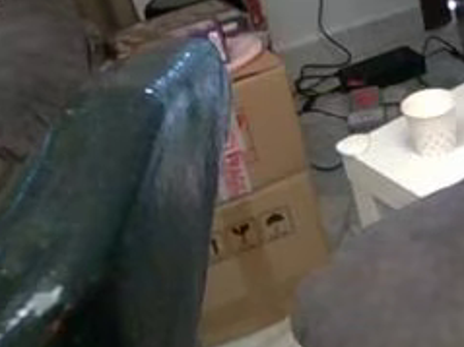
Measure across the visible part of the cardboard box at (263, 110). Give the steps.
Physical span ≈ 19.2 cm
Opposite edges: (263, 55), (263, 187)
Span in the image = 187 − 55 = 132 px
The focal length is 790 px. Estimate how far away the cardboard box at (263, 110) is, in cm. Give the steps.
Distance = focal length × physical span / span in the image = 790 × 19.2 / 132 = 114.9 cm
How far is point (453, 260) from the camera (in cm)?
43.0
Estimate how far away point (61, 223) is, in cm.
6.0
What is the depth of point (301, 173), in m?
1.155
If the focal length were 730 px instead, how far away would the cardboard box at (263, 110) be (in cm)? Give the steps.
Distance = focal length × physical span / span in the image = 730 × 19.2 / 132 = 106.2 cm
